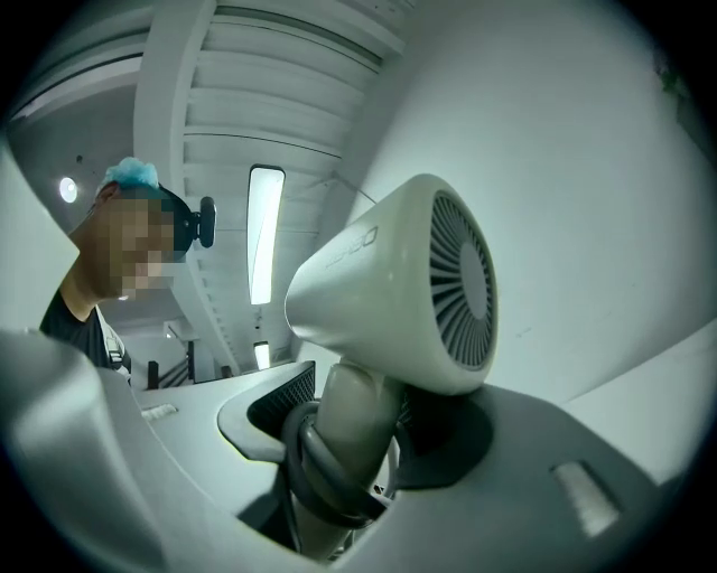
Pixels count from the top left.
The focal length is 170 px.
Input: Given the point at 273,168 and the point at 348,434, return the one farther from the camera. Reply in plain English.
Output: Comparing the point at 348,434 and the point at 273,168, the more distant object is the point at 273,168.
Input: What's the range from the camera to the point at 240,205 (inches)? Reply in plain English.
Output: The z-distance from the camera to the point at 240,205 is 40.8 in.
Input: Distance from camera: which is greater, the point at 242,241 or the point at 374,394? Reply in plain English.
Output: When the point at 242,241 and the point at 374,394 are compared by camera distance, the farther is the point at 242,241.
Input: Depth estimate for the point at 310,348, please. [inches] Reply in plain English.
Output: The image puts the point at 310,348 at a depth of 85.0 in.
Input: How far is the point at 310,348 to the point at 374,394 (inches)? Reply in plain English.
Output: distance from the point at 310,348 to the point at 374,394 is roughly 92.3 in
